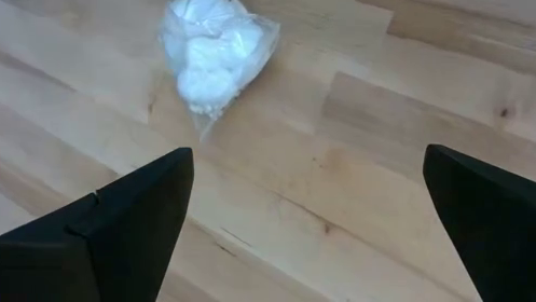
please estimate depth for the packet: 214 mm or so.
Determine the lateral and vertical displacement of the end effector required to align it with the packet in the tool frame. Shift it 55 mm to the left and 13 mm up.
